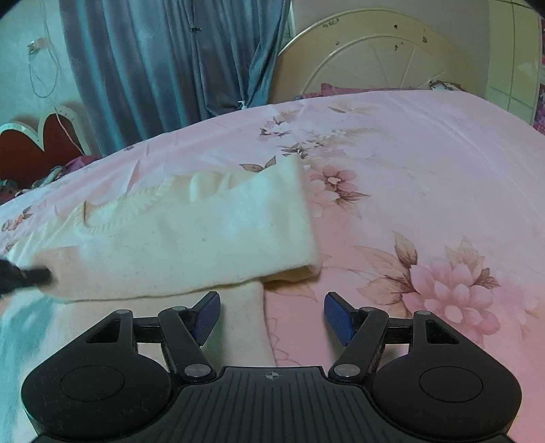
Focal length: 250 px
- Tell me how far into the scene the point at (x=411, y=78) sits, measured from the camera. In meters, please. Round it.
- 1.37 m
- Checking: how far is the cream curved headboard seen at (x=367, y=55) from my camera right now, in meters? Round it.
- 1.25 m
- Work out whether the point at (x=256, y=332) or the point at (x=146, y=122) is the more distant one.
- the point at (x=146, y=122)
- Could you estimate how far the grey-blue curtain seen at (x=163, y=58) is from the camera, in meters? Round it.
- 1.06 m
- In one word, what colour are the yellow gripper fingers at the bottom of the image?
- Black
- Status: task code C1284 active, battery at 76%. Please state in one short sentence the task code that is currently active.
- The active task code is C1284.
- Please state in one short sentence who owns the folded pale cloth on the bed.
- The owner of the cloth cannot be determined from the image.
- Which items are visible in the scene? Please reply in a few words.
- Floral bedding, pale folded cloth, curtain, headboard, gripper fingers
